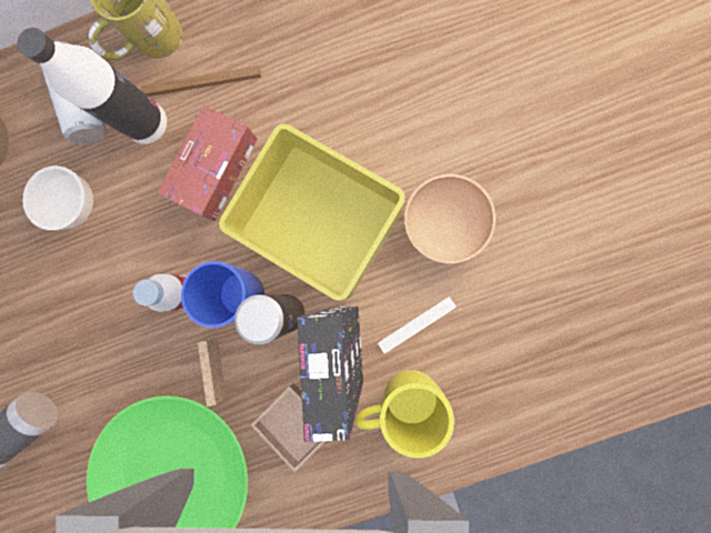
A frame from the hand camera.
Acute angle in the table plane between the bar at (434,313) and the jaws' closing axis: 34°
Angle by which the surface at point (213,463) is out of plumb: 90°
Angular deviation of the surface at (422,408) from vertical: 90°
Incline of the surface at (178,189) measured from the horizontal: 0°
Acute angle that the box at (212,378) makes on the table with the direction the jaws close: 79°
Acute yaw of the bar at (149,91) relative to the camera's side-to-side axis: 8°
